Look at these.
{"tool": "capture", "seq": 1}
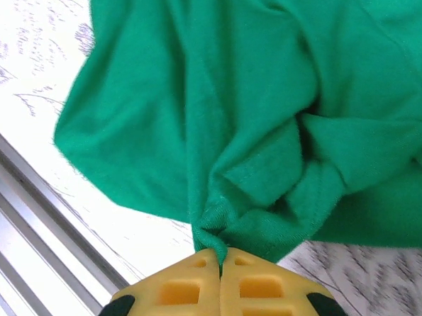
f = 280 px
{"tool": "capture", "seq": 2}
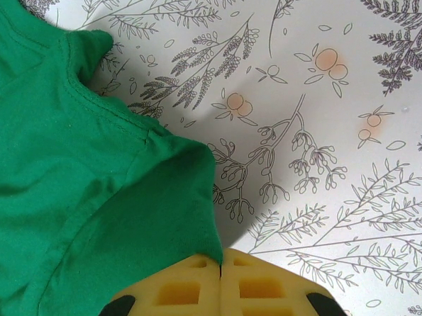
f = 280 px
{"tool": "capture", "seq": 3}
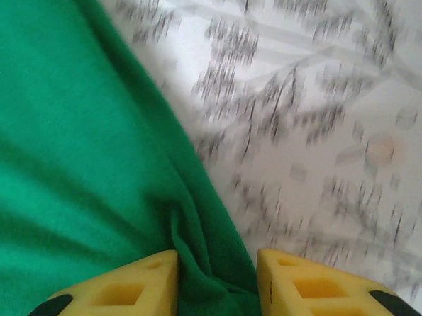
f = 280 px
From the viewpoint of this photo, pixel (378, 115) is 91 mm away.
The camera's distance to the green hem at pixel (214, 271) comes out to 95 mm.
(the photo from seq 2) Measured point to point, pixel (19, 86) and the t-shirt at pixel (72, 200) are 107 mm apart.
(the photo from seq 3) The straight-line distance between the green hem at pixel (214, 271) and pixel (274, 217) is 28 mm.
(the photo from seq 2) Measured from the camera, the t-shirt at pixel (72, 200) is 209 mm away.
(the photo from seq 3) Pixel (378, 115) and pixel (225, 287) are 78 mm apart.
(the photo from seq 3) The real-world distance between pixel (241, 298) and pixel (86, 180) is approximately 66 mm.
